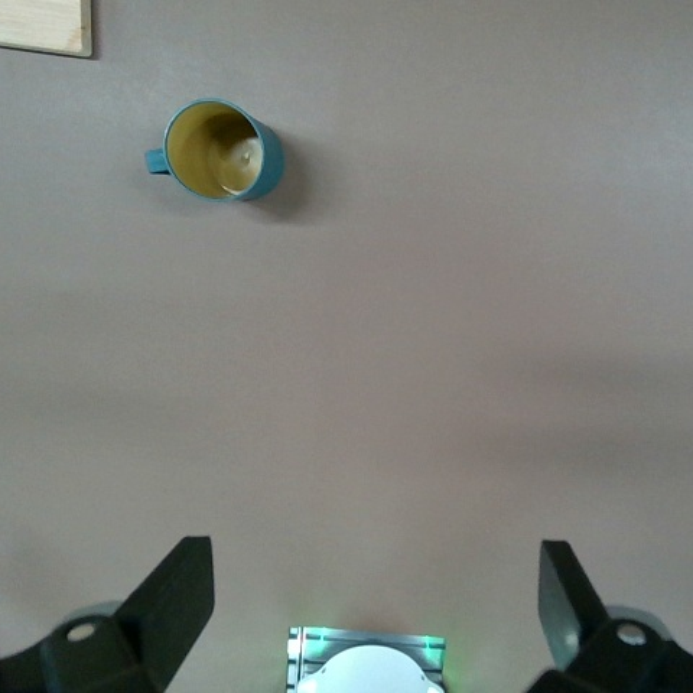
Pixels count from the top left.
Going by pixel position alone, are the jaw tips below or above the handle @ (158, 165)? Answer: below
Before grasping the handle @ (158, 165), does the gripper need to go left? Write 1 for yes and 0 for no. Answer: 1
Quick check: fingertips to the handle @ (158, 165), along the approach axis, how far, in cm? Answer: 33.1 centimeters
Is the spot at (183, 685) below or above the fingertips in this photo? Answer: below
